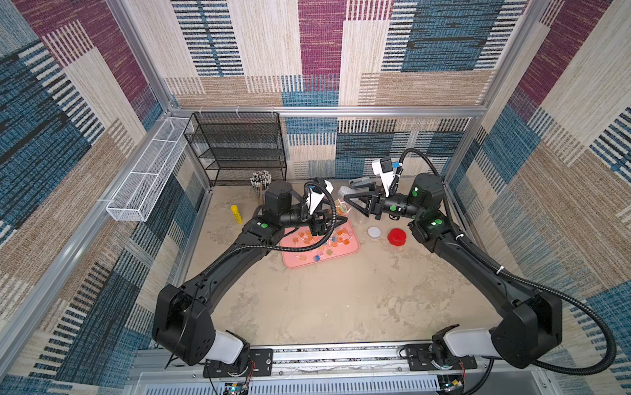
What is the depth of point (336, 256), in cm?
96.9
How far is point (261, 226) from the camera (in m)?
0.590
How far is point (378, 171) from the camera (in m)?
0.609
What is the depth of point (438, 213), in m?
0.614
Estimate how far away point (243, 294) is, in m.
0.890
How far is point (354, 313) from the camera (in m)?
0.845
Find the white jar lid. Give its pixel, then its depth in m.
(374, 231), 1.037 m
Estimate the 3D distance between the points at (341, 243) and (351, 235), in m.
0.063
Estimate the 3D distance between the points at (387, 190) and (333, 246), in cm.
44.2
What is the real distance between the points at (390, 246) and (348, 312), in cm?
31.9
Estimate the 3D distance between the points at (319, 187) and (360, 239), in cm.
55.4
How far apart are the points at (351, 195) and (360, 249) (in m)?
0.415
